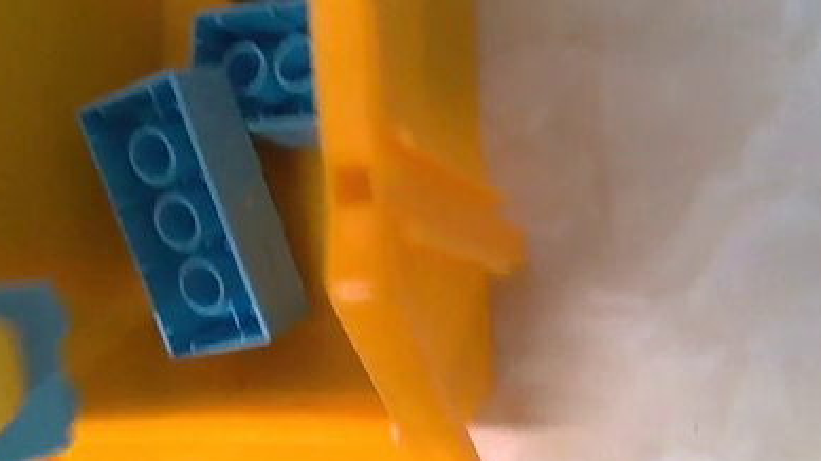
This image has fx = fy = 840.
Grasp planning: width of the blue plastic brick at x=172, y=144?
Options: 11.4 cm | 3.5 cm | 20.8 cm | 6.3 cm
3.5 cm

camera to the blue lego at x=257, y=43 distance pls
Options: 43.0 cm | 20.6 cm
20.6 cm

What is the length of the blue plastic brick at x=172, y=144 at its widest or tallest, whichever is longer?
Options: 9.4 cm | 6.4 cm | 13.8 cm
6.4 cm

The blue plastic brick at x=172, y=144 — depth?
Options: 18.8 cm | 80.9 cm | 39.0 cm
18.8 cm

